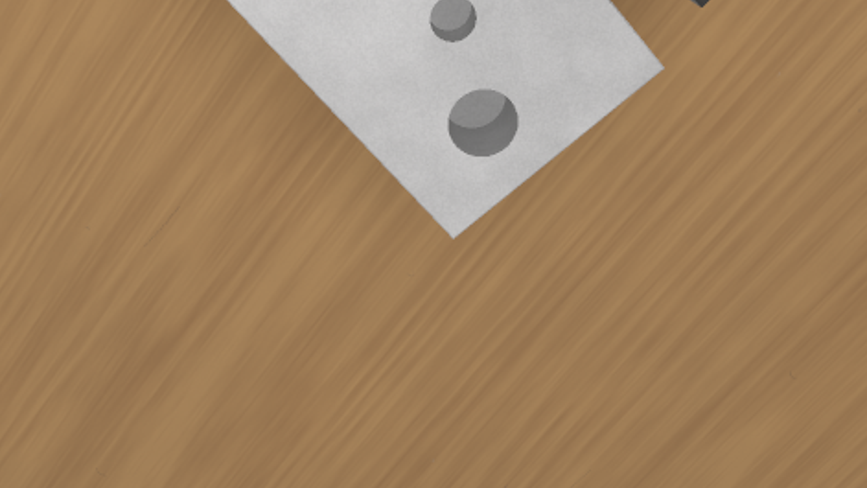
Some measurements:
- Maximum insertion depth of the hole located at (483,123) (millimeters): 27
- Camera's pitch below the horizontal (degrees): 66
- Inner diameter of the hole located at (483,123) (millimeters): 19
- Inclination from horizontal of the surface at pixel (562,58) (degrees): 0
